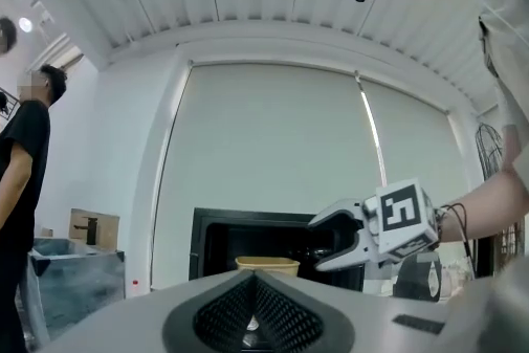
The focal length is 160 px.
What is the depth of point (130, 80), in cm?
107.3
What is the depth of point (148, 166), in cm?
95.1
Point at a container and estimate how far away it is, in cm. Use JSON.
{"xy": [284, 265], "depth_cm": 36.4}
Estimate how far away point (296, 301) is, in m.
0.06
